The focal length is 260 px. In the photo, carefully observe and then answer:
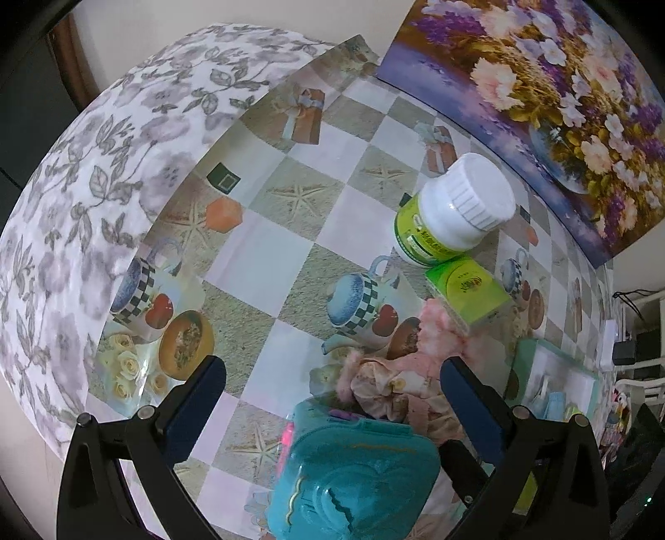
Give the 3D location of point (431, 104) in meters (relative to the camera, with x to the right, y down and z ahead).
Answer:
(0.145, -0.262, 0.279)

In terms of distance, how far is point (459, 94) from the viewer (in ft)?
0.814

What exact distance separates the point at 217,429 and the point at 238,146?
23.0 cm

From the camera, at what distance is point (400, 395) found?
0.472 feet

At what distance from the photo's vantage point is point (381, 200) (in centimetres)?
22.4

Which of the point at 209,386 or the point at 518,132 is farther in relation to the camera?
the point at 518,132

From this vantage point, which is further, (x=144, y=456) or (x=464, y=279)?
(x=464, y=279)

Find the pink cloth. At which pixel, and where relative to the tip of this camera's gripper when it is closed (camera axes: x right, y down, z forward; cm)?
(399, 382), offset (4.3, 2.6, 1.7)

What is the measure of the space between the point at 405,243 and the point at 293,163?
12.2cm

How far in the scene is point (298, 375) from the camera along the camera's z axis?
0.582 ft

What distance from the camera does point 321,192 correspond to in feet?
0.694

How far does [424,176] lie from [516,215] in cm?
15.4

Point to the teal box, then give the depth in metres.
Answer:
(353, 474), 0.089 metres

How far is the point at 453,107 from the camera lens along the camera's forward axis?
0.885 feet

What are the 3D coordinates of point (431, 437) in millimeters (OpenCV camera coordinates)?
(64, 97, 133)

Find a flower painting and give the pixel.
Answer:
(561, 83)

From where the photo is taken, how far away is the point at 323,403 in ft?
0.578

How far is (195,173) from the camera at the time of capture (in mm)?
166

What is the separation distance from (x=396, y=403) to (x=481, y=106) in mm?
383

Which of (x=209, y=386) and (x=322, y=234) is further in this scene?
(x=322, y=234)
